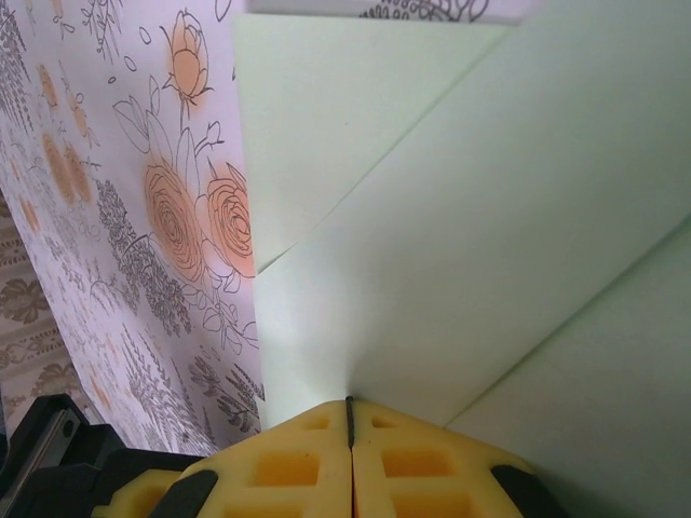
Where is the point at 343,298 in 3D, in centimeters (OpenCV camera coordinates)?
(-0.1, 0.8, 8.4)

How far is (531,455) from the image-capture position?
6.3cm

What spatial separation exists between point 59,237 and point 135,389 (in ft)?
0.404

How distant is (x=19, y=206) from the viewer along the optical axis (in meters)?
0.417

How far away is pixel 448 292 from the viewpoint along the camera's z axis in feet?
0.216

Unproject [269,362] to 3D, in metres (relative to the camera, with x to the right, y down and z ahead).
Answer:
(-0.022, 0.029, 0.117)

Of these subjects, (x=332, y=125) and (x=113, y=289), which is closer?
(x=332, y=125)

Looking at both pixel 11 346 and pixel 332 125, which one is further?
pixel 11 346

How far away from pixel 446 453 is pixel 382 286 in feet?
0.097

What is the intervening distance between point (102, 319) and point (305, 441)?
27.5 centimetres

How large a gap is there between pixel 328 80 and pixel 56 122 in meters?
0.193

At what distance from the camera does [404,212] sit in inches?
2.62

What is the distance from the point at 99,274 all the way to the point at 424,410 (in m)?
0.231

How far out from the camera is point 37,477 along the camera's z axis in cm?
12.8

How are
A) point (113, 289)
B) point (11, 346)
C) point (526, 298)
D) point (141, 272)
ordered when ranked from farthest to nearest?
1. point (11, 346)
2. point (113, 289)
3. point (141, 272)
4. point (526, 298)

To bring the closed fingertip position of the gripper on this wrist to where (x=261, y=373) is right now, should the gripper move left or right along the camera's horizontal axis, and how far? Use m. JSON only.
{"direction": "left", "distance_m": 0.027}

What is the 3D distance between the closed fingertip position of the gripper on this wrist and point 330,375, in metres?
0.011

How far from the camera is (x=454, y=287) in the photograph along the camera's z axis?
0.065 m

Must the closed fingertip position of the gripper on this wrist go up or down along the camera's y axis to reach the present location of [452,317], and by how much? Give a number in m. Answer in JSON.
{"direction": "up", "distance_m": 0.026}

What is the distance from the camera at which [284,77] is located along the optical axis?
2.94 inches

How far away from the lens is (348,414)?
3.18 inches

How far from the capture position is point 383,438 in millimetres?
71

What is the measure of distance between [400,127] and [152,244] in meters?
0.125

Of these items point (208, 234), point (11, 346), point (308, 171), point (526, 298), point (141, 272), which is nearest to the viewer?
point (526, 298)

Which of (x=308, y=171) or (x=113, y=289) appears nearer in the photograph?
(x=308, y=171)

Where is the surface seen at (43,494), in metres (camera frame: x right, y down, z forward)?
(-0.090, 0.070, 0.123)

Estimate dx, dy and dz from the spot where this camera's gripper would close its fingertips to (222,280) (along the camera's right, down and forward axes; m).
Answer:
(-0.037, -0.029, 0.028)
